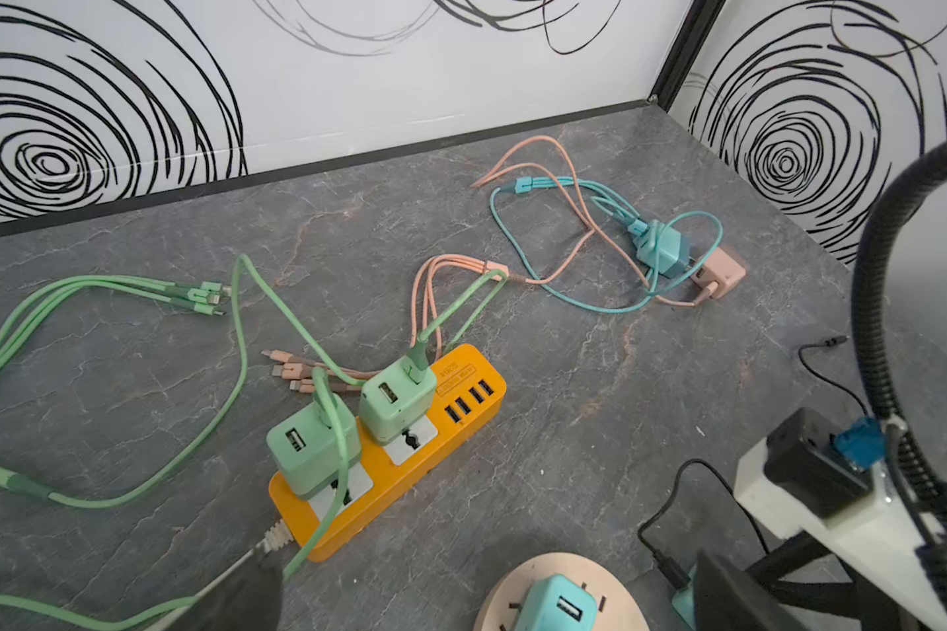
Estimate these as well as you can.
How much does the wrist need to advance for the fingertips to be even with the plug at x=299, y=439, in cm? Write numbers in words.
eleven centimetres
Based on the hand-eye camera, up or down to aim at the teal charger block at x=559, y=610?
down
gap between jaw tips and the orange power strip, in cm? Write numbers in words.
nineteen centimetres
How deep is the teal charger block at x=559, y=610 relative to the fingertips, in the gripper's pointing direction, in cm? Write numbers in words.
seven centimetres
